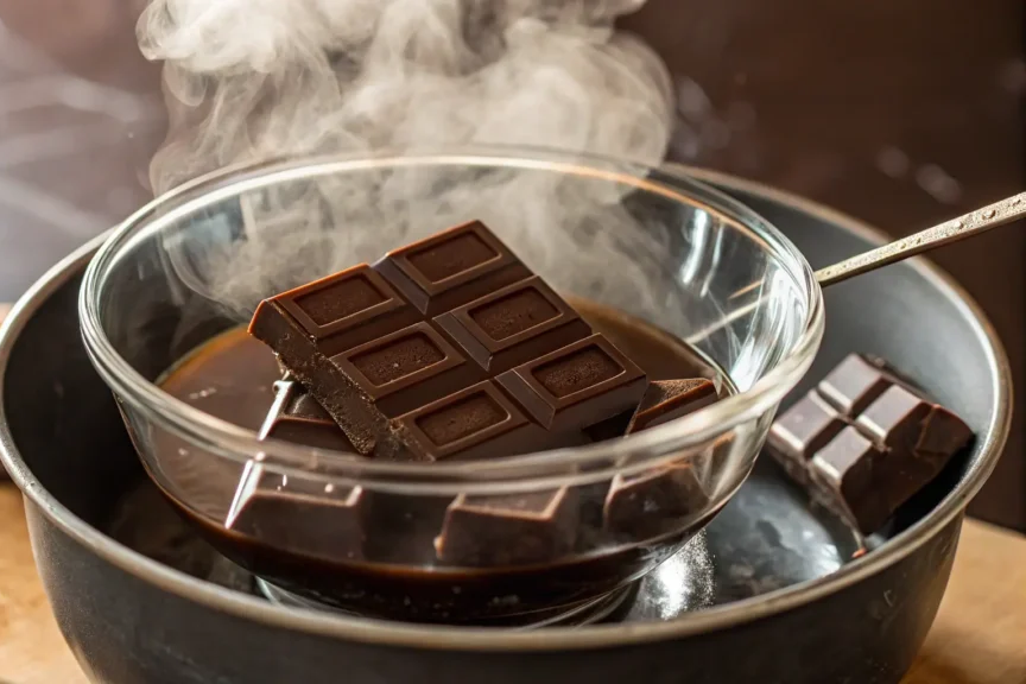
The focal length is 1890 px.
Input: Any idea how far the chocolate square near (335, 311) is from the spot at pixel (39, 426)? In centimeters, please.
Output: 9.1
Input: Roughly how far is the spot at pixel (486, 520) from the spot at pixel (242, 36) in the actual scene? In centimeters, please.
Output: 20.3
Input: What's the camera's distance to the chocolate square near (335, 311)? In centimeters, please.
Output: 46.7
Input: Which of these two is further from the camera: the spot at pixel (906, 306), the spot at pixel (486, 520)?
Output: spot at pixel (906, 306)
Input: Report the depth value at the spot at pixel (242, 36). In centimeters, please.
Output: 55.7
